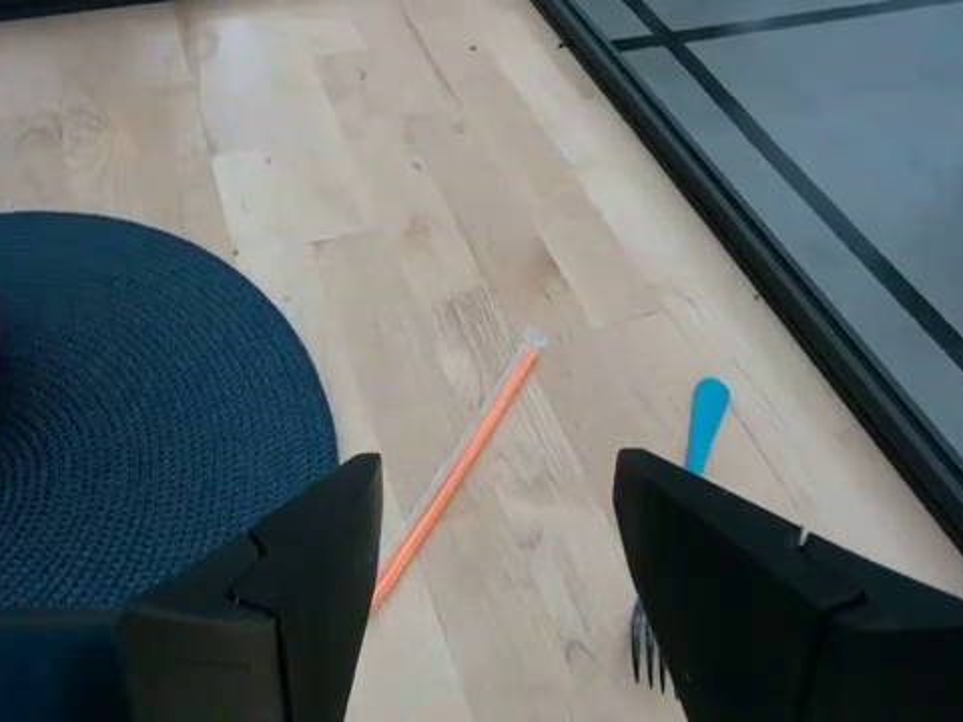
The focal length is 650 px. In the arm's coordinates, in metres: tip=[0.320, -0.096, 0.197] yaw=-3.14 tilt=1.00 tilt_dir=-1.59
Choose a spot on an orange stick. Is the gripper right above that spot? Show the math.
Orange stick: at (428, 520)
Spot straight below the gripper: (446, 692)
Error right in the picture ≈ -0.008 m
Error up in the picture ≈ 0.074 m
Picture right, in the arm's axes = (cos(yaw), sin(yaw)) = (cos(-3.14), sin(-3.14)) = (-1.000, -0.002)
Picture up, in the arm's axes = (-sin(yaw), cos(yaw)) = (0.002, -1.000)
Move = error right · picture right + error up · picture up = -0.008 · (-1.000, -0.002) + 0.074 · (0.002, -1.000) = (0.008, -0.074) m
Goal = tip + move = (0.320, -0.096) + (0.008, -0.074) = (0.328, -0.170) m
Length of the move = √(0.008² + (-0.074)²) = 0.074 m
Lined up (within 0.02 m)? 0.074 ≥ 0.02, so no
